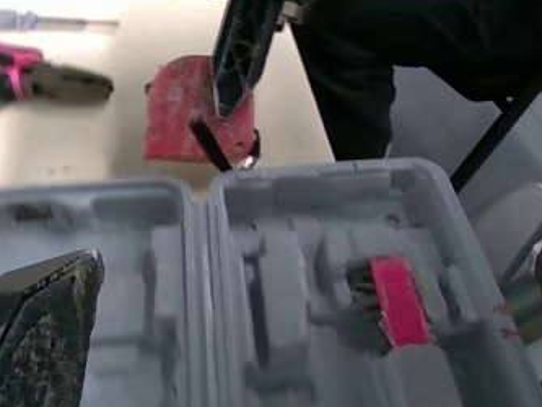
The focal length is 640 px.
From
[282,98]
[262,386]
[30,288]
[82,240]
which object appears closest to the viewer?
[30,288]

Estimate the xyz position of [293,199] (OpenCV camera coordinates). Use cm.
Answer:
(1.1, -0.2, 31.5)

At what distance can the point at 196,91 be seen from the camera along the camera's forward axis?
13.11 inches

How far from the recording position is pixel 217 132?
1.062 ft

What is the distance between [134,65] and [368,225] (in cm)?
20.1

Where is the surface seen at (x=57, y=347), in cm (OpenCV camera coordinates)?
(-2.7, 1.8, 8.1)

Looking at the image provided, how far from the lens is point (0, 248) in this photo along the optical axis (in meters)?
0.291

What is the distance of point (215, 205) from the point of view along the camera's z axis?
30.0 cm

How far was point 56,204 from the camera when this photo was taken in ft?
1.001

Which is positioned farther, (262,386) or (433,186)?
(433,186)

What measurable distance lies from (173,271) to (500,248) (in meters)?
0.228

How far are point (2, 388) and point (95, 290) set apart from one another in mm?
29

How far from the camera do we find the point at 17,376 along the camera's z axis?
0.069m

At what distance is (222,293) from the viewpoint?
0.867 feet

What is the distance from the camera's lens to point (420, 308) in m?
0.258

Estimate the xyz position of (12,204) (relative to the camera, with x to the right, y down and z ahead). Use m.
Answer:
(-0.123, 0.000, 0.305)

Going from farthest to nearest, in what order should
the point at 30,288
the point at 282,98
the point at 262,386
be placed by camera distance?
the point at 282,98 > the point at 262,386 > the point at 30,288

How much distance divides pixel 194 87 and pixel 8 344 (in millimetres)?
277

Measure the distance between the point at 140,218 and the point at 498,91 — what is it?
0.788 m

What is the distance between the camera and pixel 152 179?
0.308 m

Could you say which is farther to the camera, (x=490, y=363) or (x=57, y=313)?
(x=490, y=363)

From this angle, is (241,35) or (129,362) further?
(241,35)

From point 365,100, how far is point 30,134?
2.156 feet
